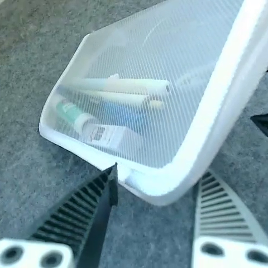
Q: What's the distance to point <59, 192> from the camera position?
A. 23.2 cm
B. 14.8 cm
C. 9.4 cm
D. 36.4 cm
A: A
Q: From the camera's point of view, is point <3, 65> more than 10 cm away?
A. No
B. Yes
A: B
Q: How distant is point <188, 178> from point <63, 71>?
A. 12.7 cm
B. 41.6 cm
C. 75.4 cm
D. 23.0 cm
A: D
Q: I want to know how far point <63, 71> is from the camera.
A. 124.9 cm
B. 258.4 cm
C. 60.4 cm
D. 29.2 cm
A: D
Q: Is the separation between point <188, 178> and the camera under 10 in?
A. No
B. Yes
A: B
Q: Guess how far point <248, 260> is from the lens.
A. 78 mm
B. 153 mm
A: A
